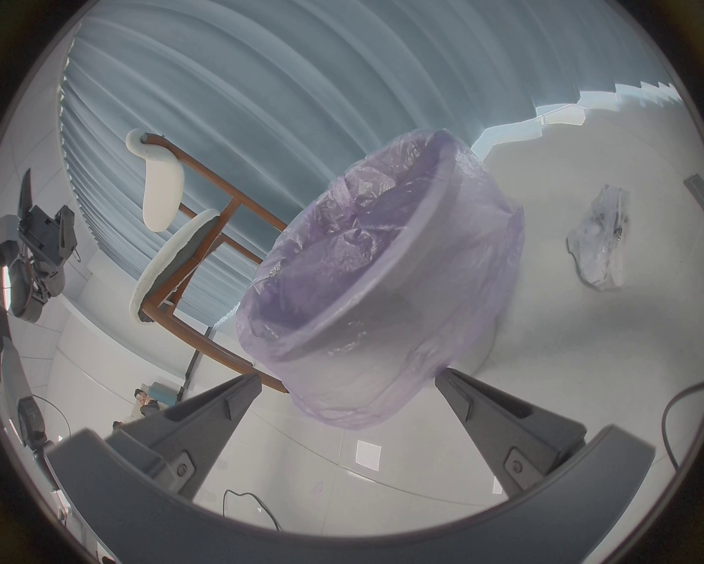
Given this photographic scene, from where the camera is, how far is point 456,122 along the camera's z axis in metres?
0.375

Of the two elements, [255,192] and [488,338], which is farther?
[255,192]

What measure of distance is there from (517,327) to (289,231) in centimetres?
32.6

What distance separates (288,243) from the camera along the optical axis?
22.6cm

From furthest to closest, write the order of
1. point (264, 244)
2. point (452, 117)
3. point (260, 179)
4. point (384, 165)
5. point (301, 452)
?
point (264, 244) > point (260, 179) > point (452, 117) > point (301, 452) > point (384, 165)

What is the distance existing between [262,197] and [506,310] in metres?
0.878

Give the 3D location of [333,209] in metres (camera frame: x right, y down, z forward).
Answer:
(-0.023, -0.091, 0.231)

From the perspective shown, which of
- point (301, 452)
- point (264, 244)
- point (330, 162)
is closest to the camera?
point (301, 452)

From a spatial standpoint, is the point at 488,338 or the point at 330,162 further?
the point at 330,162

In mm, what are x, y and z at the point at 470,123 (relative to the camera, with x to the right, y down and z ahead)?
(335, -444, 378)

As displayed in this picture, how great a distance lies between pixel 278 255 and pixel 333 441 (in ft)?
1.076

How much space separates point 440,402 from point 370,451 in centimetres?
13.4

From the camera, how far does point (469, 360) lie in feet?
0.666

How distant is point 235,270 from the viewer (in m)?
1.172

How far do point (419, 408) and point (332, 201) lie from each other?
30.3 cm

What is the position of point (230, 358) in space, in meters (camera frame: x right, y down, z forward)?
(-0.286, 0.181, 0.386)

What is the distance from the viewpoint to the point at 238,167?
64.2 cm

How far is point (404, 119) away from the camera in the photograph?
0.444 metres

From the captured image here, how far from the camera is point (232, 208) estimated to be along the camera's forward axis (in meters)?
0.471

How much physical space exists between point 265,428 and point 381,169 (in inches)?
25.39

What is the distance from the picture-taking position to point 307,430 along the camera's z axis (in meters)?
0.329

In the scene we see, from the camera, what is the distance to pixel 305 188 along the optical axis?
66.3 centimetres
